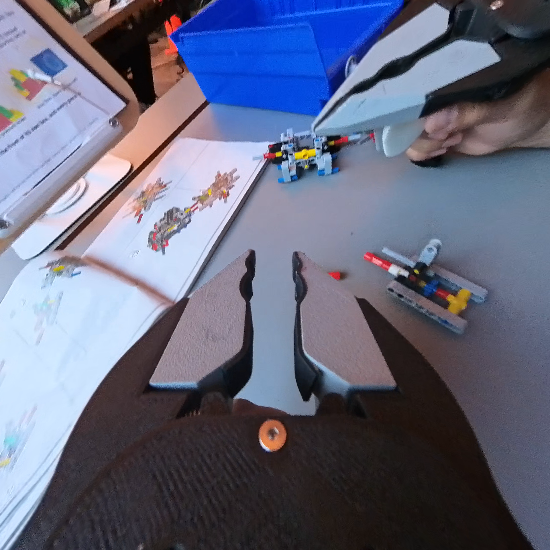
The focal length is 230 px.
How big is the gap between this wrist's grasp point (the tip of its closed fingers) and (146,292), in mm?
161

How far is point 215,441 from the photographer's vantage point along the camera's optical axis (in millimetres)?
49

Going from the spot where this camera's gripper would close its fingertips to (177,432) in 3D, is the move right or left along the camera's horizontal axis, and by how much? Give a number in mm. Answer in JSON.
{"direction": "left", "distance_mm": 21}

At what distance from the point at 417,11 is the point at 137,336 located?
1.049ft

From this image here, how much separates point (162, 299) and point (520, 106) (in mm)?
326

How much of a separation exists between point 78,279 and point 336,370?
0.300 metres

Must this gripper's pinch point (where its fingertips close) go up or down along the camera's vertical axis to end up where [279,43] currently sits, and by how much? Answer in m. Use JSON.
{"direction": "up", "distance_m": 0.264}

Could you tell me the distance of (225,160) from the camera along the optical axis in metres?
0.337

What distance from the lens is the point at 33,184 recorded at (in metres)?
0.284

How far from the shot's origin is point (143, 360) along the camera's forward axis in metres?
0.070

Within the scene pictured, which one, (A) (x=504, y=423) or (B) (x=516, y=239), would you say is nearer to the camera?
(A) (x=504, y=423)

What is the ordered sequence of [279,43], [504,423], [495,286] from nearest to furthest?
[504,423] → [495,286] → [279,43]

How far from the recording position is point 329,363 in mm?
69

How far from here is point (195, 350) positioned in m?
0.073

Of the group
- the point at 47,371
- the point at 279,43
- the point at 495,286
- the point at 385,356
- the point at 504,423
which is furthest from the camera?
the point at 279,43

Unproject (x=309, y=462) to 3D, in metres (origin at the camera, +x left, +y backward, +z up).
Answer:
(-0.007, -0.046, -0.037)

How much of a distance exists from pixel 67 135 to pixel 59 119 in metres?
0.020

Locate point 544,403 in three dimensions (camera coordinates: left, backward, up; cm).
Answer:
(-15.9, -13.6, -7.6)

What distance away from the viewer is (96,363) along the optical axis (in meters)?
0.217

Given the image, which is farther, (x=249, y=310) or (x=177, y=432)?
(x=249, y=310)

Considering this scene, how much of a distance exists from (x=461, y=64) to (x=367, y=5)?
0.370 m

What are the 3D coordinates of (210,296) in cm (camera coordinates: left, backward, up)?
(2.7, -9.5, -0.9)

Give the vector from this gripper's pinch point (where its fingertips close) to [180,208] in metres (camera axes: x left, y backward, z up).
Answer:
(0.126, -0.157, 0.073)

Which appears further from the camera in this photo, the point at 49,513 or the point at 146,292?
the point at 146,292

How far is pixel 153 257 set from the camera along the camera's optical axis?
27.7 cm

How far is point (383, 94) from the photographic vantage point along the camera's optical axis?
14.0cm

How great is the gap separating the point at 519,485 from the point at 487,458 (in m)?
0.015
